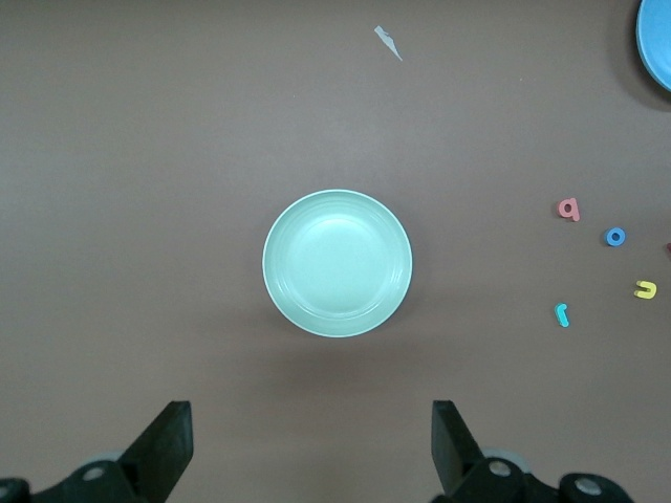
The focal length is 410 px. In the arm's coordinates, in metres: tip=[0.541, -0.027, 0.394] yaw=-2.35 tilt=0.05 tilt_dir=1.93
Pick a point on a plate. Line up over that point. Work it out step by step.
Plate: pixel (337, 250)
Spot straight below the gripper: (337, 263)
Gap right in the picture ~ -0.001 m
Gap up in the picture ~ 0.018 m
Picture right, in the arm's axes = (cos(yaw), sin(yaw)) = (cos(-2.35), sin(-2.35)) = (-0.703, -0.711)
Picture up, in the arm's axes = (-sin(yaw), cos(yaw)) = (0.711, -0.703)
Move = gap right * picture right + gap up * picture up = -0.001 * (-0.703, -0.711) + 0.018 * (0.711, -0.703) = (0.014, -0.012) m
Target = tip + move = (0.541, -0.027) + (0.014, -0.012) = (0.555, -0.039) m
Length of the move = sqrt(0.014**2 + (-0.012)**2) = 0.018 m
Already lined up (within 0.02 m)? 0.018 < 0.02, so yes
